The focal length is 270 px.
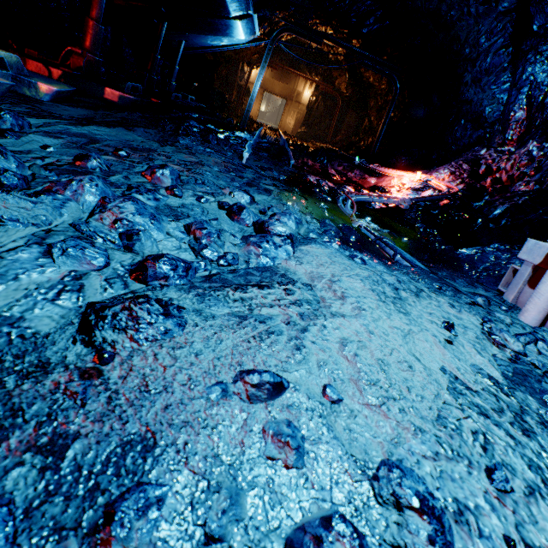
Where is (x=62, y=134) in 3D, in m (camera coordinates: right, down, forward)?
(-1.60, -1.06, 2.07)

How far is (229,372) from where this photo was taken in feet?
2.42

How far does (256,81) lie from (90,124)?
940cm

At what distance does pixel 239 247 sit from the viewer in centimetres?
158

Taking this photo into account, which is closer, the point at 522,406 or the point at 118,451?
the point at 118,451

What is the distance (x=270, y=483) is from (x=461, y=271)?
3.02 m

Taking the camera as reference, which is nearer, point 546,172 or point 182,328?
point 182,328

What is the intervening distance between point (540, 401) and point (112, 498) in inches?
57.5

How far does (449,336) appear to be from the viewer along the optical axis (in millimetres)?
1330

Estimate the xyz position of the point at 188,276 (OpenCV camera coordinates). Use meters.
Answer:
(-0.36, 0.01, 1.15)

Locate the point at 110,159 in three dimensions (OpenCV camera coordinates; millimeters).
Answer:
(-1197, -834, 2000)

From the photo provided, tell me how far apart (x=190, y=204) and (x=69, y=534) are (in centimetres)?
171

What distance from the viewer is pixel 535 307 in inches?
70.3

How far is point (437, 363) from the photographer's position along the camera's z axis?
1.10 m

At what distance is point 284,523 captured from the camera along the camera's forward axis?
0.48 meters

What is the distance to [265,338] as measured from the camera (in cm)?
90

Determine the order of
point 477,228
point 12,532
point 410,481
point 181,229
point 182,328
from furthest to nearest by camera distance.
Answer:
point 477,228 > point 181,229 > point 182,328 > point 410,481 > point 12,532

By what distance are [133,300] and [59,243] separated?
0.38 m

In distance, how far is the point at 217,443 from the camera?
22.2 inches

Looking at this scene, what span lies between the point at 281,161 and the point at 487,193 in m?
4.03

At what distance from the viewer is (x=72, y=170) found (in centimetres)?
156

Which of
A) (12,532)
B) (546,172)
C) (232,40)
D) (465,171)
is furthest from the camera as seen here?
(232,40)

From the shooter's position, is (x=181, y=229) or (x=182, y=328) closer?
(x=182, y=328)
